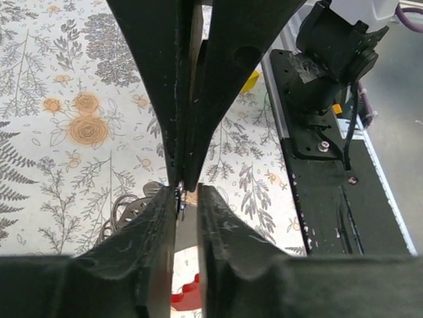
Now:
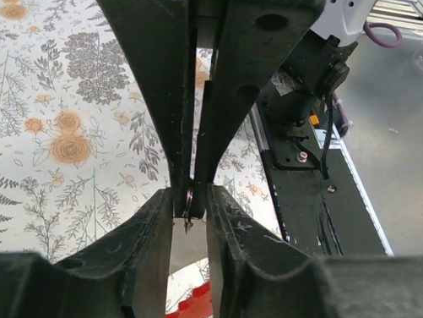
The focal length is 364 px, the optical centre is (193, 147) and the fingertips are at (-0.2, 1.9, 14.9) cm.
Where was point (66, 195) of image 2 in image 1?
[82, 177]
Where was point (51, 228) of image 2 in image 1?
[67, 209]
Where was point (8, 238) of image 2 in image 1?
[25, 217]
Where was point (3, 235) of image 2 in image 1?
[20, 213]
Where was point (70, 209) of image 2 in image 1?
[86, 190]
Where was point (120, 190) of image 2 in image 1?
[136, 173]
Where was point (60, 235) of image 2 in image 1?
[76, 216]
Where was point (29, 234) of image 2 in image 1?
[45, 214]
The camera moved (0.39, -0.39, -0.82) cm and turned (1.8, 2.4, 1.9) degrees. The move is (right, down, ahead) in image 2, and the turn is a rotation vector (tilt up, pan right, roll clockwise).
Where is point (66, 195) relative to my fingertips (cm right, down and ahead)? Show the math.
Same point in image 1: (82, 177)
Lens distortion: small
Corrected for the turn = (82, 177) rotated by (-1.8, -2.4, -1.9) degrees = (66, 193)
Disparity in y = 193 - 195 = -2 px, too small to triangulate
Estimated depth ~ 37.9 cm
Right of the camera = (x - centre x) * depth / focal length = (66 - 193) * 37.9 / 364 = -13.2 cm
Down from the camera = (y - centre y) * depth / focal length = (195 - 147) * 37.9 / 364 = 5.0 cm
From the fingertips = (right, down, depth) - fingertips = (-13.2, 5.0, 37.9) - (-0.2, 1.9, 14.9) = (-13.0, 3.1, 23.0) cm
Between the fingers? no
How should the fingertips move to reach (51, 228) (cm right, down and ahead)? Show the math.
Same point in image 1: (67, 209)
Lens distortion: small
Corrected for the turn = (67, 209) rotated by (-1.8, -2.4, -1.9) degrees = (51, 226)
Disparity in y = 226 - 228 = -2 px, too small to triangulate
Estimated depth ~ 35.5 cm
Right of the camera = (x - centre x) * depth / focal length = (51 - 193) * 35.5 / 364 = -13.8 cm
Down from the camera = (y - centre y) * depth / focal length = (228 - 147) * 35.5 / 364 = 7.9 cm
From the fingertips = (right, down, depth) - fingertips = (-13.8, 7.9, 35.5) - (-0.2, 1.9, 14.9) = (-13.6, 6.0, 20.6) cm
Between the fingers? no
